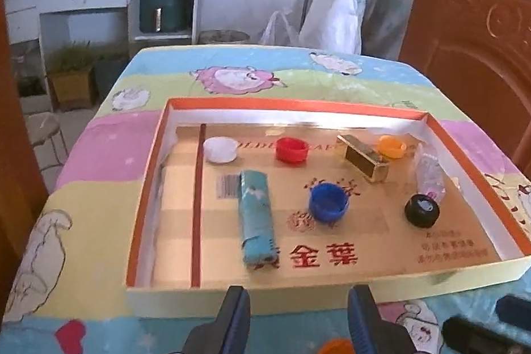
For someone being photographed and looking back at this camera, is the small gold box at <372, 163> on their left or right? left
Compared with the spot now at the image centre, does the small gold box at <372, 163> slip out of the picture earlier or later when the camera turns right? later
